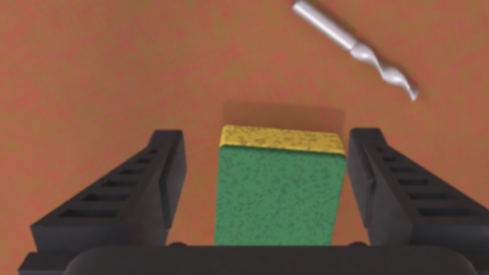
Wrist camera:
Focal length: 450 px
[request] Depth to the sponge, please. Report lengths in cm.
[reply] 25.4 cm
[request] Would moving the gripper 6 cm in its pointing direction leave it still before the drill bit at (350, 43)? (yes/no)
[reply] Yes
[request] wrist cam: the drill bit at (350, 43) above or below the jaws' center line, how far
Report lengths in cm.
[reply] Up by 0.4 cm
